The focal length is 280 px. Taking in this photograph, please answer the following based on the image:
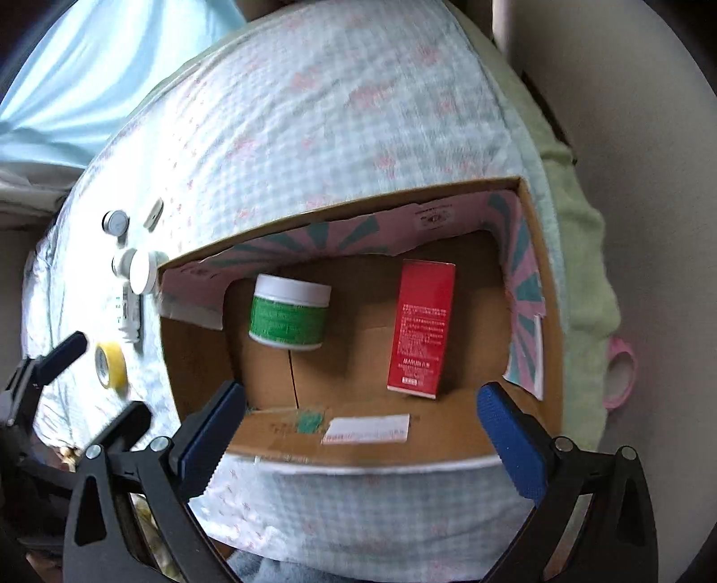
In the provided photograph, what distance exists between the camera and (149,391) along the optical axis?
358 millimetres

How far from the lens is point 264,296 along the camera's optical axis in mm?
214

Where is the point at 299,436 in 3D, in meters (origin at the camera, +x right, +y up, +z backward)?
(-0.047, -0.104, -0.199)

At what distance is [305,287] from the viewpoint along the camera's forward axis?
0.211m

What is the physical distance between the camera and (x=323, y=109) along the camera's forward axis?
0.267 m

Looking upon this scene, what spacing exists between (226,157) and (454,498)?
502mm

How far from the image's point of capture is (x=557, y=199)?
0.672ft

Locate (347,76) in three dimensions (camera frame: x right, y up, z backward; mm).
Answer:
(-14, 291, -258)

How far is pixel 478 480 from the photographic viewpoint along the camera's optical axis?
22.1 cm

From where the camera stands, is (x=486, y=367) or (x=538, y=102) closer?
(x=486, y=367)

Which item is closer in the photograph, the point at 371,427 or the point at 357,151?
the point at 371,427

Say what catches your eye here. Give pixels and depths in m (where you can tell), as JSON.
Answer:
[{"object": "small silver-topped jar", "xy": [116, 223]}, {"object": "red carton", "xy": [423, 329], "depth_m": 0.202}, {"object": "white lid", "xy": [293, 289], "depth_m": 0.209}, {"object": "open cardboard box", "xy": [533, 251], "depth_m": 0.134}, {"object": "white round jar", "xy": [143, 271], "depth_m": 0.306}, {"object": "yellow tape roll", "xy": [110, 364]}]

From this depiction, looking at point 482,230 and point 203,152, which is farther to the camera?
point 203,152

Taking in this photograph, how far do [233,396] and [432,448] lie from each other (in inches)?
5.02

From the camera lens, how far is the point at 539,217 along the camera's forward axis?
207mm

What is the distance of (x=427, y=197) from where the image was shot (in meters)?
0.154

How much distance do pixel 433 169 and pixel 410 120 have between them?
67mm

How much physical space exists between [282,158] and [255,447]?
302 millimetres
